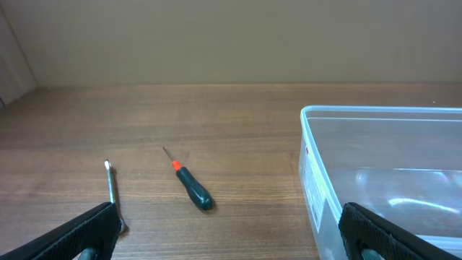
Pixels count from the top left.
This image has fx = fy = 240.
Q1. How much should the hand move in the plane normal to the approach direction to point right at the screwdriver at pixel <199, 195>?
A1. 1.5 inches left / 5.1 inches down

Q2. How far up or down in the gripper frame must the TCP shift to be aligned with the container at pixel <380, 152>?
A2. 3.9 inches down

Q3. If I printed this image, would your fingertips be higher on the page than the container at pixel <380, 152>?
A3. no

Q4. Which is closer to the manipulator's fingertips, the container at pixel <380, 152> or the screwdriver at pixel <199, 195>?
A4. the screwdriver

